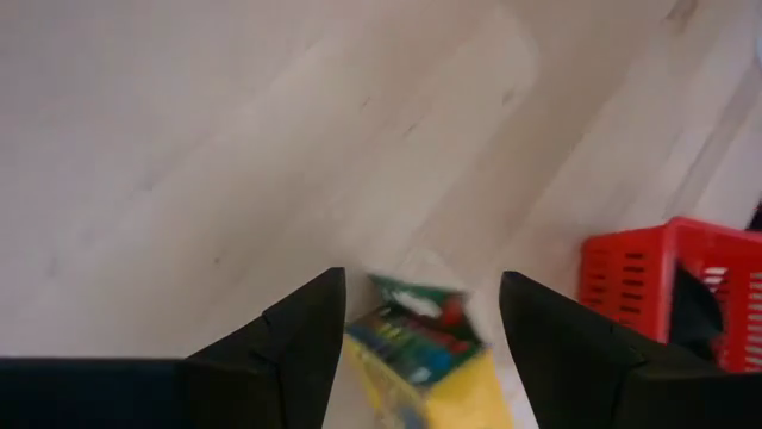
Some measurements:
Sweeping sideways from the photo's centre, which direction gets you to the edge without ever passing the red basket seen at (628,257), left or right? left
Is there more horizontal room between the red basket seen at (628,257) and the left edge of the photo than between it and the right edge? yes
